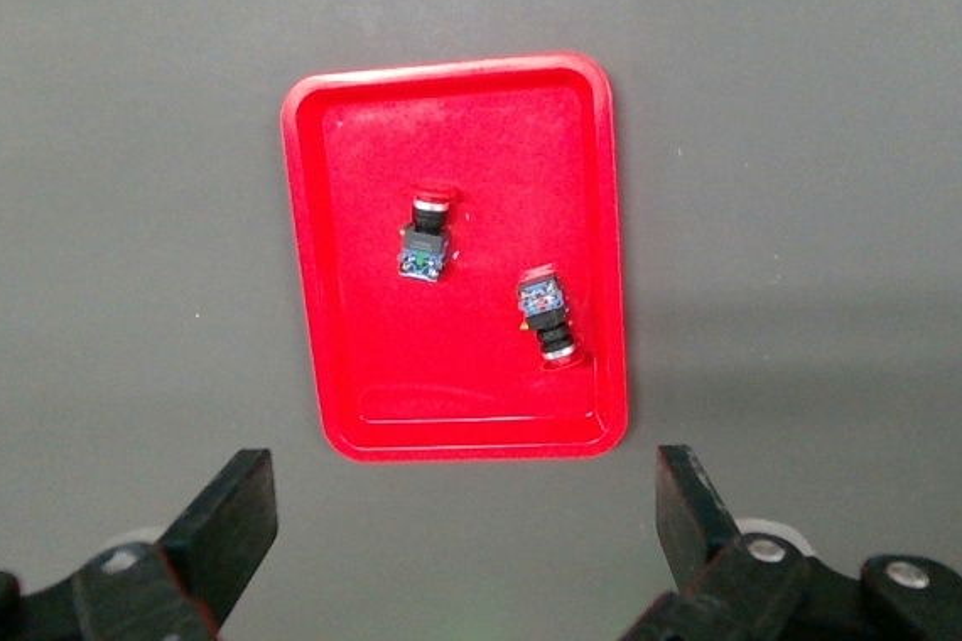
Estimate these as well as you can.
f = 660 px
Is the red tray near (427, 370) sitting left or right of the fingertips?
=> left
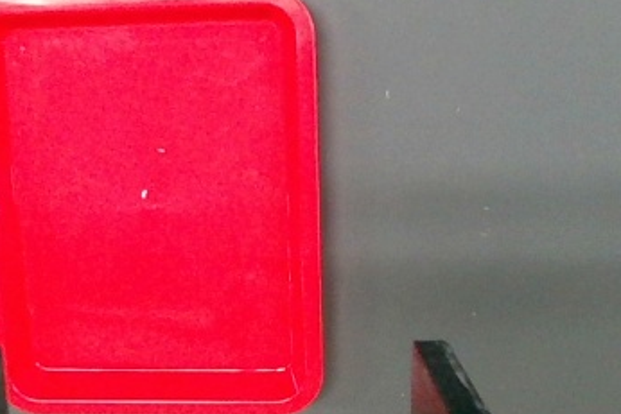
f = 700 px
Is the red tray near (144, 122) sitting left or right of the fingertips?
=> left
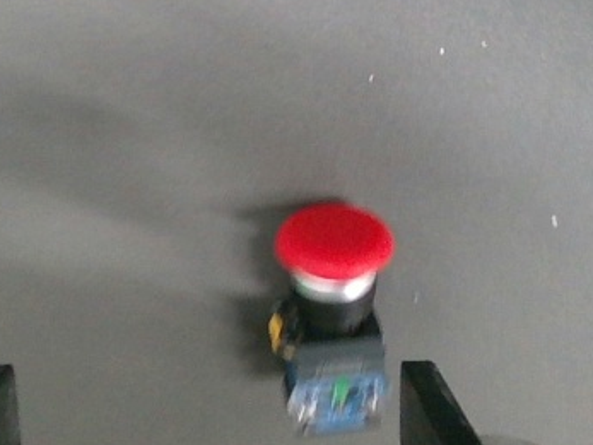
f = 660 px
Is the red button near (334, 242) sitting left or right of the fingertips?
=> right
